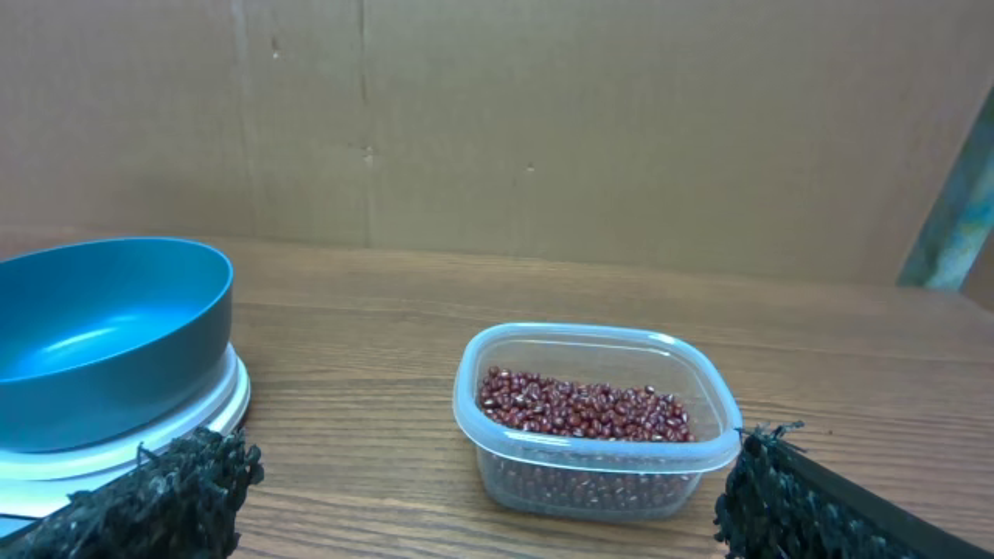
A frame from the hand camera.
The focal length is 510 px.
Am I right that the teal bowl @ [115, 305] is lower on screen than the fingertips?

No.

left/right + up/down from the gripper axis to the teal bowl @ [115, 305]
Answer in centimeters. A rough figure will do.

You'd move 28 centimeters left and 10 centimeters down.

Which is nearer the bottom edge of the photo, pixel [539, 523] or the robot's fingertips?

Pixel [539, 523] is nearer the bottom of the photo than the robot's fingertips.

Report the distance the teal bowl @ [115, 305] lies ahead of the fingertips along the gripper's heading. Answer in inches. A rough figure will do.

10 inches along the approach axis.

